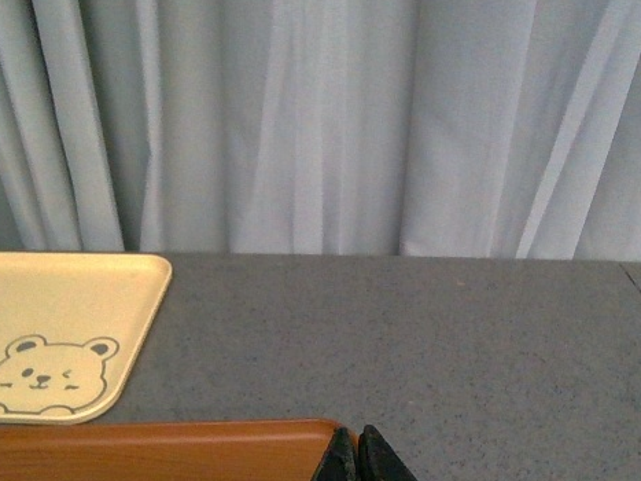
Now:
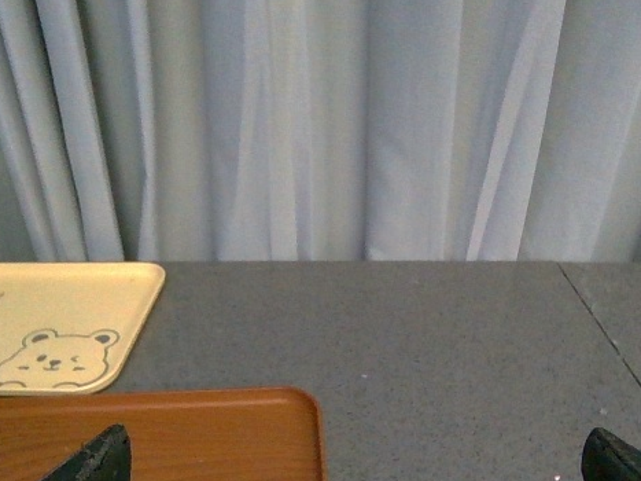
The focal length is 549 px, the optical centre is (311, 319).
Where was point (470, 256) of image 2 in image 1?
[520, 252]
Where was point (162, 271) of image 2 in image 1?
[168, 265]
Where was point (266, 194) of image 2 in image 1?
[290, 178]
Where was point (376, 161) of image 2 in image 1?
[421, 143]
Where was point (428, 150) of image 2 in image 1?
[485, 131]
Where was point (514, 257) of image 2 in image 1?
[570, 255]
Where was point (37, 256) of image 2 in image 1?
[25, 243]
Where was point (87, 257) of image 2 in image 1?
[81, 246]
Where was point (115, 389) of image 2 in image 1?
[116, 416]
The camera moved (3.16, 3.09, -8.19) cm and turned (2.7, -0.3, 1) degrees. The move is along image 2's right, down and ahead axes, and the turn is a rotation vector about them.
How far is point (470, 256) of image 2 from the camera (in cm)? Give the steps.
Match in image 1: (520, 252)
Lens distortion: small
With the camera's turn undone = (520, 252) rotated by (-2.7, 0.3, -1) degrees = (521, 274)
Parallax in x = 521 − 470 = 51 px
Pixels from centre = 521 − 311 = 210 px
Depth = (focal length × move right − pixels from centre × move ahead) ÷ parallax = (549 × 3.16 − 210 × (-8.19)) ÷ 51 = (1734.84 − (-1719.9)) ÷ 51 = 3454.74 ÷ 51 = 67.7 cm
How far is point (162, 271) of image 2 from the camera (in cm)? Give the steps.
Match in image 1: (168, 265)
Lens distortion: small
With the camera's turn undone = (168, 265) rotated by (-2.7, 0.3, -1) degrees = (171, 294)
Parallax in y = 294 − 271 = 23 px
Pixels from centre = 294 − 319 = -25 px
Depth = (focal length × move down − pixels from centre × move ahead) ÷ parallax = (549 × 3.09 − (-25) × (-8.19)) ÷ 23 = (1696.41 − 204.75) ÷ 23 = 1491.66 ÷ 23 = 64.9 cm
